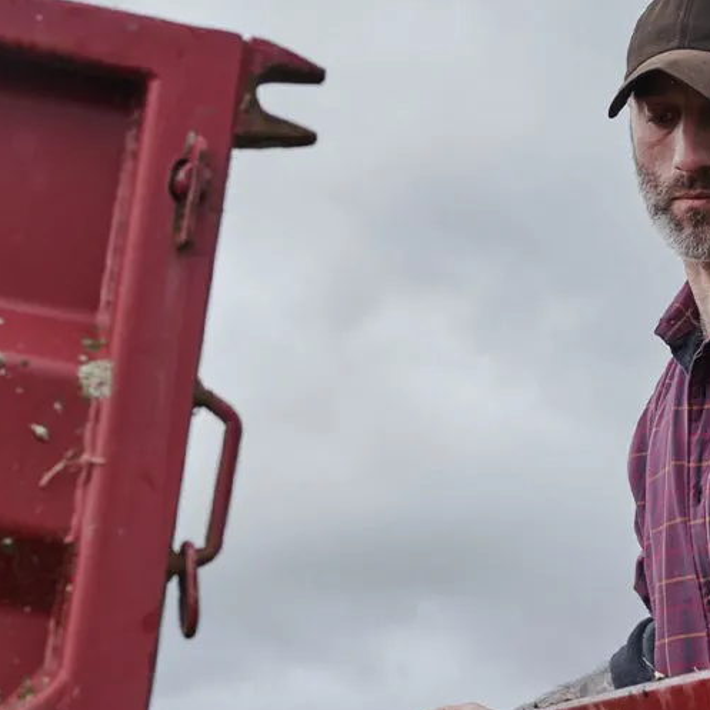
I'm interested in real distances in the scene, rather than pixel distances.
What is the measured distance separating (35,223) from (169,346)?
0.86 ft

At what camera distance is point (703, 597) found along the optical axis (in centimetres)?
384

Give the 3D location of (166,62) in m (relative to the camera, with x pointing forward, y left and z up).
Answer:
(2.51, 0.25, 0.39)

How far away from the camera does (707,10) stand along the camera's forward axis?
3.97 m

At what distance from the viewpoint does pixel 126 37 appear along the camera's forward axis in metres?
2.51

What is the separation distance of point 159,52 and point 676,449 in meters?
1.87

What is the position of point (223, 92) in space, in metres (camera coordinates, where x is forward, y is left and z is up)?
(2.52, 0.17, 0.35)

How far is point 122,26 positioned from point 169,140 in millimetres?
170

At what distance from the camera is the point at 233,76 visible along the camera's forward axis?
8.28ft

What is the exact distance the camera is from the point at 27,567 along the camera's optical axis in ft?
7.79

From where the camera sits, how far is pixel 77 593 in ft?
7.56

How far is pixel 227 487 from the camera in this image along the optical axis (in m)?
2.47

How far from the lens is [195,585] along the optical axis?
2.38 metres

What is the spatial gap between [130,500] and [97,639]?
0.18 m

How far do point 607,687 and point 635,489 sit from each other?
0.48 m

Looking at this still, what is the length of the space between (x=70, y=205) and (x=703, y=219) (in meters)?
1.89

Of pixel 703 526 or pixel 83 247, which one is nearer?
pixel 83 247

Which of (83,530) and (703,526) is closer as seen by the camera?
(83,530)

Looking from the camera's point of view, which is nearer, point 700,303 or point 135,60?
point 135,60

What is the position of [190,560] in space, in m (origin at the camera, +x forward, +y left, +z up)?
(2.40, 0.21, -0.27)

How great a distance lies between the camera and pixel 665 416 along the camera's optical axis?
4.16m
